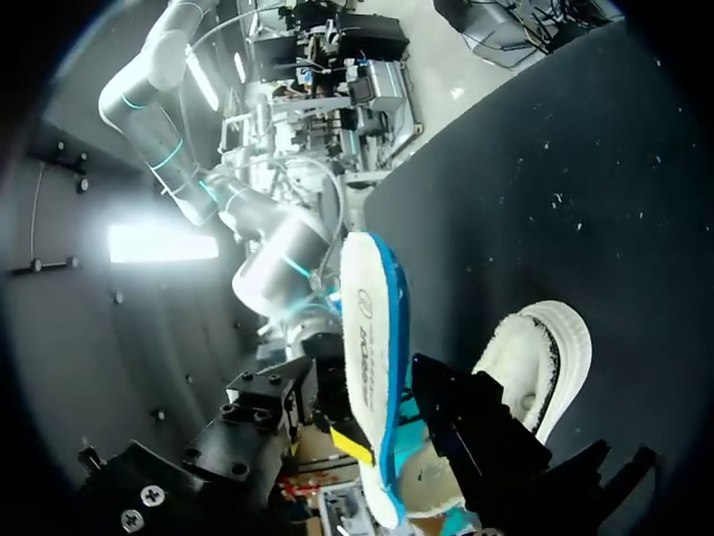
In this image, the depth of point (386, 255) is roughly 0.073 m.
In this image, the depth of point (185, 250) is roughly 2.150 m.
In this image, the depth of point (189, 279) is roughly 2.936 m.
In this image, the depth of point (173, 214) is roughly 2.405 m.
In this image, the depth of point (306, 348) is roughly 0.259 m.
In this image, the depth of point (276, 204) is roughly 0.376 m.
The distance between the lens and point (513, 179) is 0.150 m.
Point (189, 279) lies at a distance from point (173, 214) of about 1.053 m.
